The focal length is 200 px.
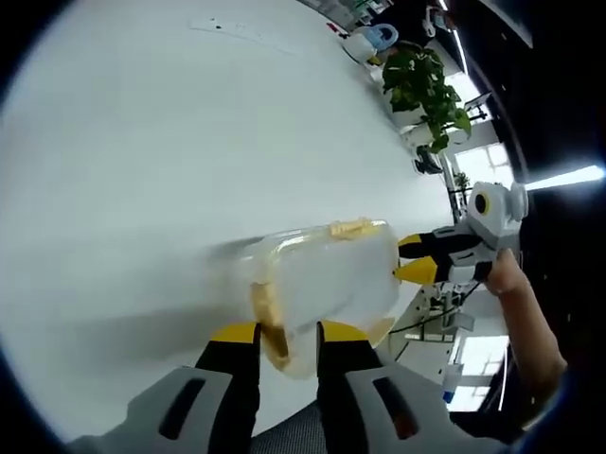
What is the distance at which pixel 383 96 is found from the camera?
0.539 m

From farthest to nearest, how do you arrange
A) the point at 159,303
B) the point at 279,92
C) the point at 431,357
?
the point at 431,357 → the point at 279,92 → the point at 159,303

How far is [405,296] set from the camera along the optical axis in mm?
396

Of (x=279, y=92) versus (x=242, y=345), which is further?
(x=279, y=92)

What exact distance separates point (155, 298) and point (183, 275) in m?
0.031

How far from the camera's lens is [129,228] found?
0.376 feet

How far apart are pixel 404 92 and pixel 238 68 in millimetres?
503

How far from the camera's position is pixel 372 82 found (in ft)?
1.712

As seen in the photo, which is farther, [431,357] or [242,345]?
[431,357]

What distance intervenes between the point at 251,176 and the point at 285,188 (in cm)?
4.2

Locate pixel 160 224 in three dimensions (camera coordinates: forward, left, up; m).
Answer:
(0.132, 0.109, 0.003)

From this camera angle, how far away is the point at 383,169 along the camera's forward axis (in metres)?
0.393

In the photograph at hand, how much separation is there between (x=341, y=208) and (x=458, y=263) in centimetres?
17.3

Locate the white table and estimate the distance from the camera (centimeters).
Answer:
(142, 161), 12.5 centimeters

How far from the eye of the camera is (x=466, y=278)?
16.0 centimetres

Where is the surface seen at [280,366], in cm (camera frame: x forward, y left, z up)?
(10.0, 1.0, -8.3)

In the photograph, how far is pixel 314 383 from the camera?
20.3 cm

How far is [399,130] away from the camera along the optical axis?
1.821 ft
